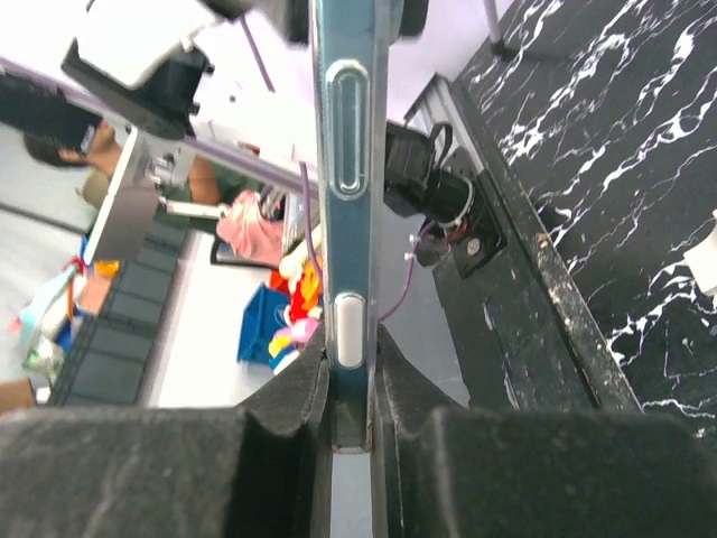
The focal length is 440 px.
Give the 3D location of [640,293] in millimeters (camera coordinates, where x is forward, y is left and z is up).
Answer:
(325, -210, -15)

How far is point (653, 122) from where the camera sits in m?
0.361

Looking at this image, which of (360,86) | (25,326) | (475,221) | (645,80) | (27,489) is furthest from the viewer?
(25,326)

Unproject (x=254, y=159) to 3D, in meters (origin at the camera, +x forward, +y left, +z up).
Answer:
(0.811, 0.193, 0.210)

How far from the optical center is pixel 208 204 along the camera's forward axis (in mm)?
1449

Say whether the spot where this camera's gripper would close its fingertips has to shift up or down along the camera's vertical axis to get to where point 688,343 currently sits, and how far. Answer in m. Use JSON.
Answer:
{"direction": "down", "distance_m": 0.026}

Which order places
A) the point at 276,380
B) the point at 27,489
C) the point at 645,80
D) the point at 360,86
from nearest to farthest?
the point at 27,489, the point at 360,86, the point at 276,380, the point at 645,80

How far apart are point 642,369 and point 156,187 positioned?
3.118 feet

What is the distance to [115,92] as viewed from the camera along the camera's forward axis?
0.404 meters

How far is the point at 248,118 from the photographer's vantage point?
449 mm

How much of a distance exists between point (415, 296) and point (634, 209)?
11.50 inches

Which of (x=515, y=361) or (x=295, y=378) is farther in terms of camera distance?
(x=515, y=361)

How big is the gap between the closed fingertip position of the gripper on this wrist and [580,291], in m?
0.290

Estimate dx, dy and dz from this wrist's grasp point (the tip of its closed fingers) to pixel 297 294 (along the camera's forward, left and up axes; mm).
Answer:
(737, 123, -22)

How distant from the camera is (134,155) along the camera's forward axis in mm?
881

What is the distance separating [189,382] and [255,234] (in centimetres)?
127.7

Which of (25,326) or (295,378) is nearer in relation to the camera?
(295,378)

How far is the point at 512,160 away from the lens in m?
0.505

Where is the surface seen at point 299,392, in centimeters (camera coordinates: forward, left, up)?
(8.7, 1.2, -2.4)

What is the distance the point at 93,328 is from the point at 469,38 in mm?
2226

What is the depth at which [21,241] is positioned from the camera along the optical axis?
263.3 centimetres

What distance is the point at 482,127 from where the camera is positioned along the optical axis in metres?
0.581

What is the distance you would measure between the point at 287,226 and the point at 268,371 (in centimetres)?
167.0

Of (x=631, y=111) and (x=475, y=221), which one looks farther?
(x=475, y=221)

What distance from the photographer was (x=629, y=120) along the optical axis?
38.2 cm

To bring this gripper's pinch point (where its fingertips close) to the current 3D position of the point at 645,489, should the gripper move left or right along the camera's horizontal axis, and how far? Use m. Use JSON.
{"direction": "right", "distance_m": 0.022}

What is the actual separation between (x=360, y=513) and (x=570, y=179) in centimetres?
45.4
